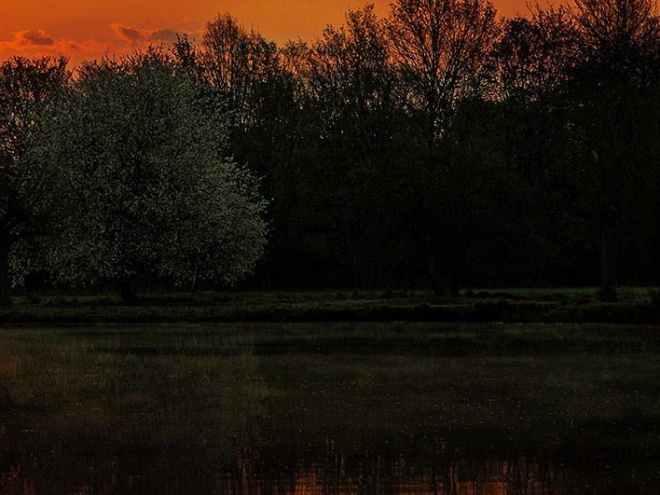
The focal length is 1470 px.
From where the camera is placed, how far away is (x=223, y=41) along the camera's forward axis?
74.5 meters

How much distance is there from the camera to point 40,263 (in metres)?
51.5

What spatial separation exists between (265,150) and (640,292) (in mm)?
24561

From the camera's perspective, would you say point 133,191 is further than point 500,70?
No

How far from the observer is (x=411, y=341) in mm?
29382

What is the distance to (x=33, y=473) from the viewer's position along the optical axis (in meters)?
12.0

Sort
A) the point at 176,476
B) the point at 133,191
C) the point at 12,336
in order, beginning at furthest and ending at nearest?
the point at 133,191 > the point at 12,336 > the point at 176,476

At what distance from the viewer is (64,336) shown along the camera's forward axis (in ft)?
109

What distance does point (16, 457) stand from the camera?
12.9 m

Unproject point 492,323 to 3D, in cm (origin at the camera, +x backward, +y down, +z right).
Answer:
(-3610, 188, 399)

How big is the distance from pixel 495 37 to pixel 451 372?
4185cm

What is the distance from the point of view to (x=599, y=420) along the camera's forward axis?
15362mm

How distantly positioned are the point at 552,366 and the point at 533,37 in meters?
38.6

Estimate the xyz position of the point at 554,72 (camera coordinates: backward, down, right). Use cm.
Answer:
(-4961, -591, 755)

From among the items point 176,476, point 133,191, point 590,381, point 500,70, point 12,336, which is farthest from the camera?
point 500,70

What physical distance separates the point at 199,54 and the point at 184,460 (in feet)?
207

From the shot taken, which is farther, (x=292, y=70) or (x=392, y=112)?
(x=292, y=70)

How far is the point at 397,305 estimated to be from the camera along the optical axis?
131 feet

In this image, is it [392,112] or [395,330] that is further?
[392,112]

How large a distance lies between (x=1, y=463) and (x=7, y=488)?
4.20 ft

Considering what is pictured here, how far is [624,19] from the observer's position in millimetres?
45900

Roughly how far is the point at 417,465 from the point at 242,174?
4463 cm

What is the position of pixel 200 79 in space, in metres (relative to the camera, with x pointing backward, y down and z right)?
(-71.58, -8.20, -6.32)
